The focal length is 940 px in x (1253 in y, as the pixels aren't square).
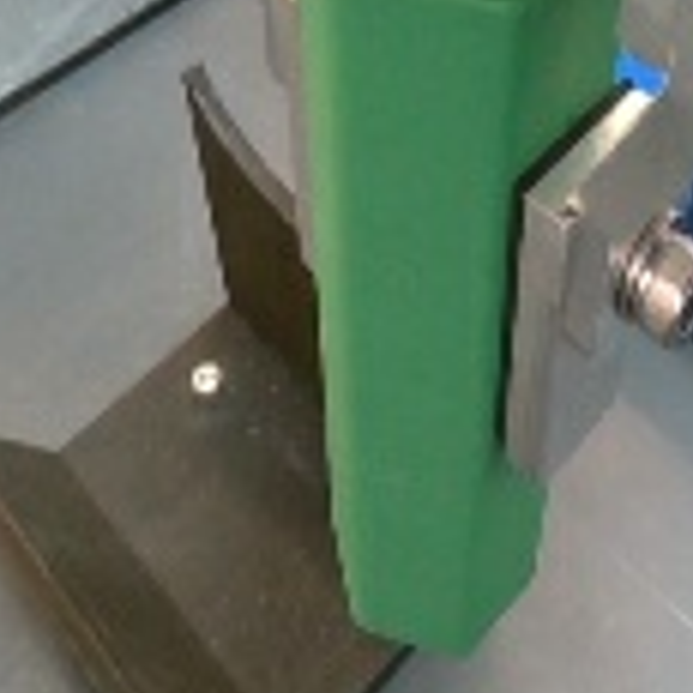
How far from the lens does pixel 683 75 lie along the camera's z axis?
0.104m

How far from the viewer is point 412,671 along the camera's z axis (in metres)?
0.252

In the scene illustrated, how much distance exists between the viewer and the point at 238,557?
271mm

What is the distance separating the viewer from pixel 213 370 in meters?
0.306

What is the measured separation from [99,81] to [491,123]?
1.148ft

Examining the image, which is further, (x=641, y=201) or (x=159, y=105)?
(x=159, y=105)

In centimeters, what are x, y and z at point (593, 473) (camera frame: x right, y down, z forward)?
(7.6, 2.9, 28.3)

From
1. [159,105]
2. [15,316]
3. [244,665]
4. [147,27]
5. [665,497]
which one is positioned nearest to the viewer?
[244,665]

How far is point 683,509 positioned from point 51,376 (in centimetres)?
21.1

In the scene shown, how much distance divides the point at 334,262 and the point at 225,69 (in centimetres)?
31.3

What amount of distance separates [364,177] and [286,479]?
17.6cm

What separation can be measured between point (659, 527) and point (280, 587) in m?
0.112

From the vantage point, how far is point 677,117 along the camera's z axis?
10.6cm

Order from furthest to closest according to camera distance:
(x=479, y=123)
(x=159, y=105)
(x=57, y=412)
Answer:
(x=159, y=105) > (x=57, y=412) > (x=479, y=123)

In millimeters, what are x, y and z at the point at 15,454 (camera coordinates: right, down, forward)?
(-97, 24, 280)

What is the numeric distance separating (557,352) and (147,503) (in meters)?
0.190

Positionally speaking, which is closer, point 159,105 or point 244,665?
point 244,665

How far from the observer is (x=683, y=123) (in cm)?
10.6

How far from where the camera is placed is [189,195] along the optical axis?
377mm

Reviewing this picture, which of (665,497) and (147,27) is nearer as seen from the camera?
(665,497)

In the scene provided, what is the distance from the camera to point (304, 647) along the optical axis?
252mm

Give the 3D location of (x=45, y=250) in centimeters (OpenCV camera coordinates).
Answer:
(-11.3, -2.6, 36.8)

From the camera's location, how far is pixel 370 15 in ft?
0.346
